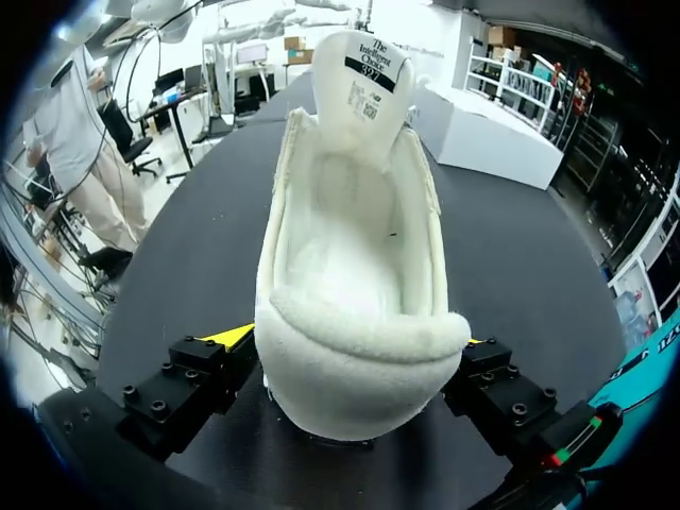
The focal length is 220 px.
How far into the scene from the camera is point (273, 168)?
0.279 m

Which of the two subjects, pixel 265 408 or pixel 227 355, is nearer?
pixel 227 355

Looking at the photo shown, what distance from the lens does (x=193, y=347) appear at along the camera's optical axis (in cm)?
6.4

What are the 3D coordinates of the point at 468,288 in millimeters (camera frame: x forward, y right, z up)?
(172, 110, -33)

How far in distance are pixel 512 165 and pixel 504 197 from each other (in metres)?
0.091

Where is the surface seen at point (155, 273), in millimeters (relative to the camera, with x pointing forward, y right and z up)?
(165, -184, -23)

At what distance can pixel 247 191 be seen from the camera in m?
0.244

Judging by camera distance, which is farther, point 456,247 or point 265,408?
point 456,247

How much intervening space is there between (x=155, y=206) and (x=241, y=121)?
44.26 inches

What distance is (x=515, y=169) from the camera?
299 millimetres

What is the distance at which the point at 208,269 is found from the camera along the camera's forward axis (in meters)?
0.173

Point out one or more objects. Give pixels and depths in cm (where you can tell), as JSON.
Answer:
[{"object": "shoe", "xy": [351, 256]}, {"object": "tongue", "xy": [367, 64], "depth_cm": 9.0}]

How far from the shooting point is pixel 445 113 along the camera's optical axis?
0.868 ft

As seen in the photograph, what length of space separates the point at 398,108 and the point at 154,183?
2.553m

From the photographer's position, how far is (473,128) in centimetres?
25.6

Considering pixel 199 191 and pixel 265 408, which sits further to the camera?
pixel 199 191

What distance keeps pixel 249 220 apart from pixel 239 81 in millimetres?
4365

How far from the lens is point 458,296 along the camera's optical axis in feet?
0.547
